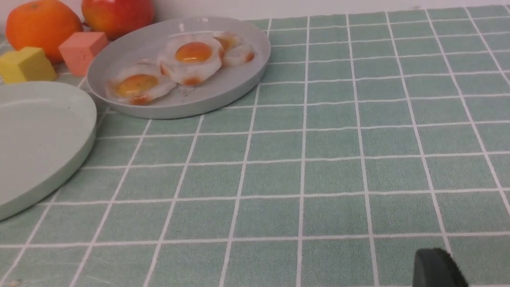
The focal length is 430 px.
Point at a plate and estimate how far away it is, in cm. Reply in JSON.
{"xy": [189, 102], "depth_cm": 41.3}
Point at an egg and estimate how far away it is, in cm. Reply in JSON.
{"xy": [189, 59], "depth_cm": 44.5}
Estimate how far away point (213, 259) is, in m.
0.280
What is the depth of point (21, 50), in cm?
44.3
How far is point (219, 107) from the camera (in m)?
0.405
